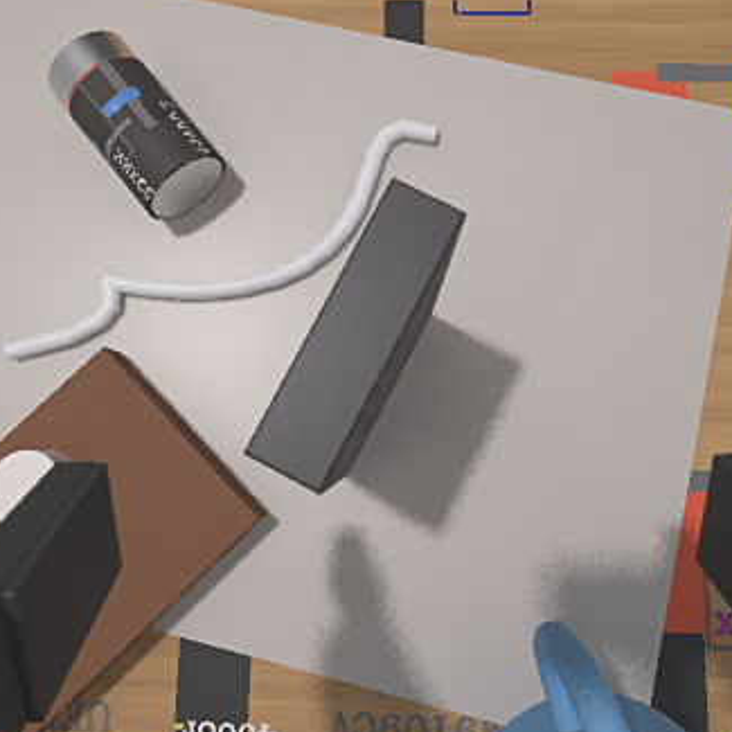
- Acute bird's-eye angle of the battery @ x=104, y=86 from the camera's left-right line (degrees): 51
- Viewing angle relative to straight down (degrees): 7
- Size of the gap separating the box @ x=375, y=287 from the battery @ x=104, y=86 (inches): 2.9
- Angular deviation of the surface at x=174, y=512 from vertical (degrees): 90
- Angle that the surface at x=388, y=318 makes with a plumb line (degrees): 90
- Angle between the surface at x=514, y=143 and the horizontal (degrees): 0
